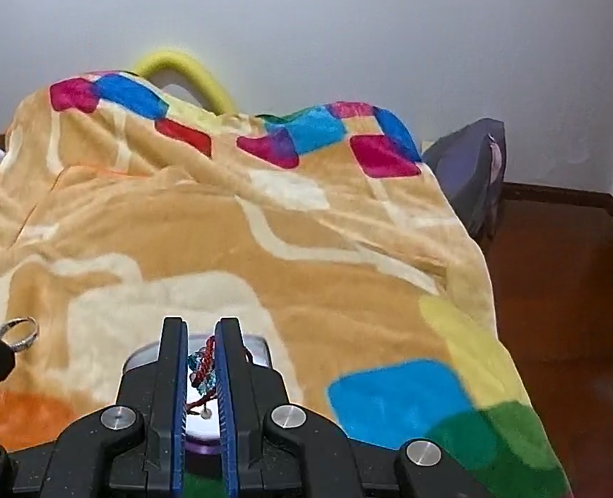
Which is closest to the camera between the point at column 97, row 419 and the point at column 236, row 55?
Answer:
The point at column 97, row 419.
What's the depth to the point at column 82, row 55?
Answer:
1.348m.
Give me the direct distance from the point at column 512, row 482 to the point at column 135, row 111.
Answer:
0.735m.
How far apart, point to point, are the point at column 97, row 419 and the point at column 559, row 147?
Answer:
2.070m.
In terms of depth, which comes first from the camera: the point at column 512, row 482 or the point at column 559, row 147?
Answer:
The point at column 512, row 482.
Say the depth of the point at column 228, row 176.
Answer:
0.638m.
Range to the point at column 135, row 111?
Answer:
0.684m.
